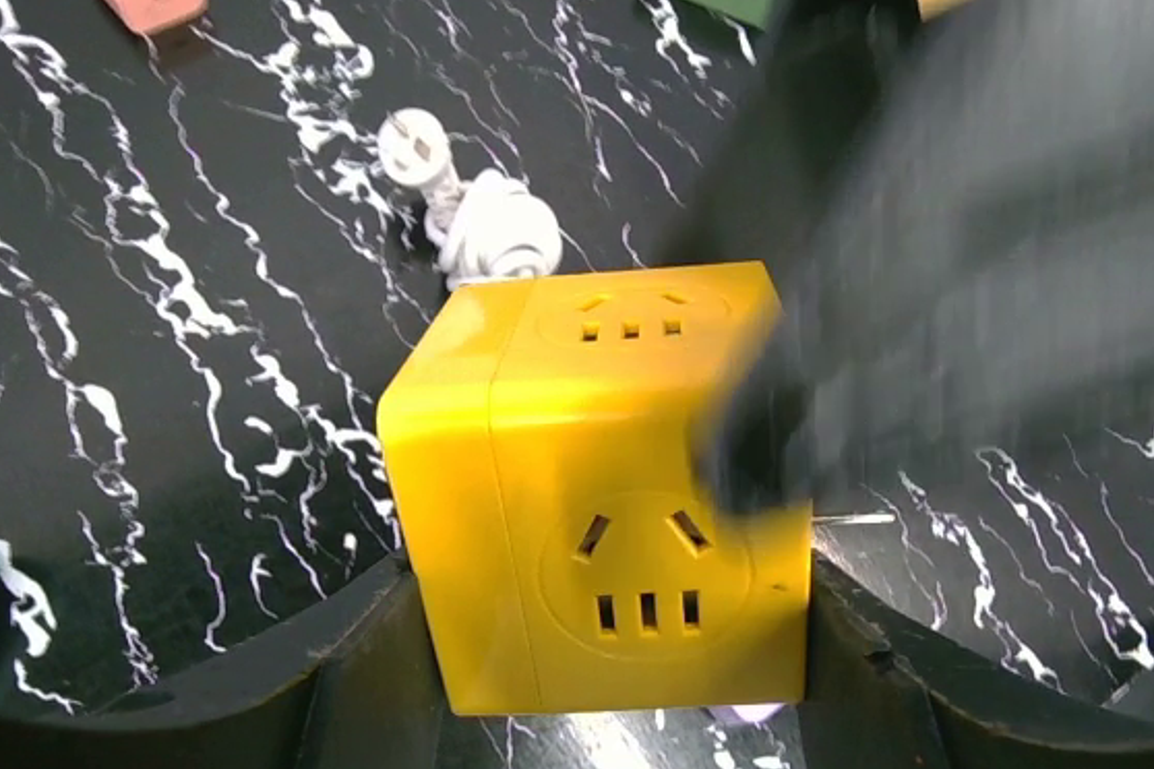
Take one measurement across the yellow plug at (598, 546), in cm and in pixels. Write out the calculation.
Physical span ≈ 7.4 cm
Endpoints: (579, 275), (611, 710)
Apparent span = √((611 - 579)² + (710 - 275)²) = 436 px
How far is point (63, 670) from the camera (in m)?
0.312
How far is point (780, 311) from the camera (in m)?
0.084
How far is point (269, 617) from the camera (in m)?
0.335
